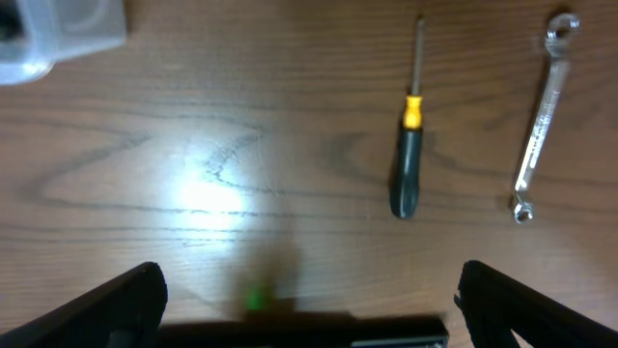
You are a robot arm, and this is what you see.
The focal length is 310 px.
Would someone who claims the small wrench at (x=563, y=28) lies right of the image centre be mistaken? Format: JSON

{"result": "no"}

From the camera's view, which side of the gripper is the screwdriver at (x=404, y=188) on, left or right? Format: JSON

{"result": "right"}

Suppose the camera were aimed squarely at the small wrench at (x=563, y=28). Which way, left or right, should it pan to center the screwdriver at (x=404, y=188)? Format: JSON

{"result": "left"}

